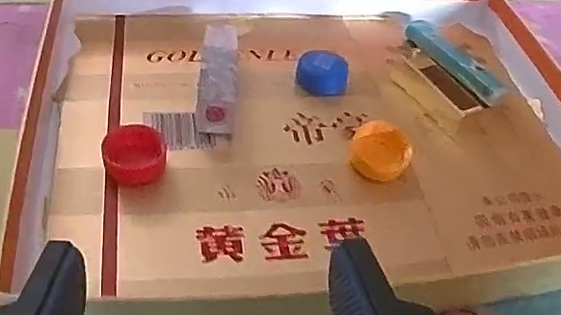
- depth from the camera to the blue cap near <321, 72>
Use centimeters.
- about 32.4 cm
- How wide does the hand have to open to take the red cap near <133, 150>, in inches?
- about 1.2 in
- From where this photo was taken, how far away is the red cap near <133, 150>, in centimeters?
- about 27.6 cm
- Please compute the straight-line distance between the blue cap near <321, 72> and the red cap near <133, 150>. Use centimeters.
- about 11.5 cm
